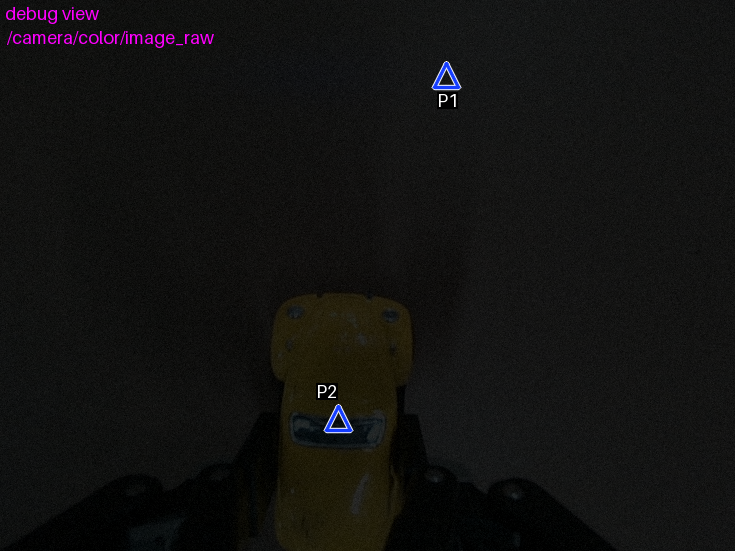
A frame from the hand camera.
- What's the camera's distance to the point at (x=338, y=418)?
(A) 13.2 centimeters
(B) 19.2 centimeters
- (A) 13.2 centimeters
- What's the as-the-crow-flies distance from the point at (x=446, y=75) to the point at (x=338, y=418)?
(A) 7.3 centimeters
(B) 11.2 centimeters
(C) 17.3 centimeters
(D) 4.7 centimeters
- (B) 11.2 centimeters
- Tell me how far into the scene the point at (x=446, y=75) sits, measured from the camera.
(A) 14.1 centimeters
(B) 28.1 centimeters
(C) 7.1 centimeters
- (A) 14.1 centimeters
